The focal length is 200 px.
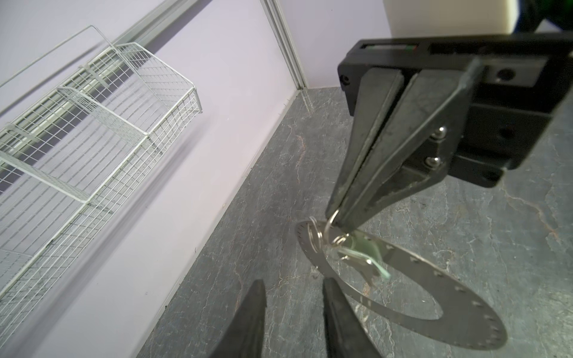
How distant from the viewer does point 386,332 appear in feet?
0.991

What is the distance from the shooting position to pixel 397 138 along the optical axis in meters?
0.089

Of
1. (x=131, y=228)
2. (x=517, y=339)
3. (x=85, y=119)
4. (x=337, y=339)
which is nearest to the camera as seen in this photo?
(x=337, y=339)

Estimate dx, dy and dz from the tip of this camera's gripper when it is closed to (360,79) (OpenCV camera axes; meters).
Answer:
(0.042, -0.105, 0.025)

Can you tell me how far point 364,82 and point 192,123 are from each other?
0.511 meters

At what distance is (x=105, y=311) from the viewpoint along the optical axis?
1.416 feet

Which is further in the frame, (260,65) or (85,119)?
(260,65)

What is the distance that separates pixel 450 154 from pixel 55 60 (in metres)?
0.539

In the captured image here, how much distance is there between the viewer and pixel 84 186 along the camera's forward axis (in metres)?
0.375

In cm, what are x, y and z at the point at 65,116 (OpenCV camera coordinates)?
(-37.8, -9.4, 33.8)

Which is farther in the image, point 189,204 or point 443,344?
point 189,204

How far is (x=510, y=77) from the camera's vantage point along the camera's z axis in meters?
0.079

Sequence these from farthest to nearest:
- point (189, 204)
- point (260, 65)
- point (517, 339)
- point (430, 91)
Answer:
point (260, 65) → point (189, 204) → point (517, 339) → point (430, 91)

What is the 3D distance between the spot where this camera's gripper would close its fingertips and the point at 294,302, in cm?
33.0

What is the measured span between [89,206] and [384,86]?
0.370m

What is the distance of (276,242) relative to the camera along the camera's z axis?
461mm

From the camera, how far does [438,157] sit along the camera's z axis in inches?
4.03

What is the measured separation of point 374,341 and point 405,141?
336mm

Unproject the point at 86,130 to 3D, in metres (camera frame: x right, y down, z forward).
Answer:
(-0.371, -0.079, 0.366)

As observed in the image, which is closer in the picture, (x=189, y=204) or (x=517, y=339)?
(x=517, y=339)

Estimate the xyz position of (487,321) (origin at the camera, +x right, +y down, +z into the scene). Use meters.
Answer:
(0.096, 0.066, 0.097)

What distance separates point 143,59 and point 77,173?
0.753ft

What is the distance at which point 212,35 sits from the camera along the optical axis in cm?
52.3

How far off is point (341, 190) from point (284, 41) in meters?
0.753

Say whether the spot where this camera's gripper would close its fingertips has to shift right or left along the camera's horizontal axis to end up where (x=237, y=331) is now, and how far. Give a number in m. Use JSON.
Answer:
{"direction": "left", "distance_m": 0.017}

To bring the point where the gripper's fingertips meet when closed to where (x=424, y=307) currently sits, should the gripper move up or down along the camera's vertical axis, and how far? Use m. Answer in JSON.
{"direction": "down", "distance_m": 0.132}

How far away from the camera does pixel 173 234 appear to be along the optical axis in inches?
20.45
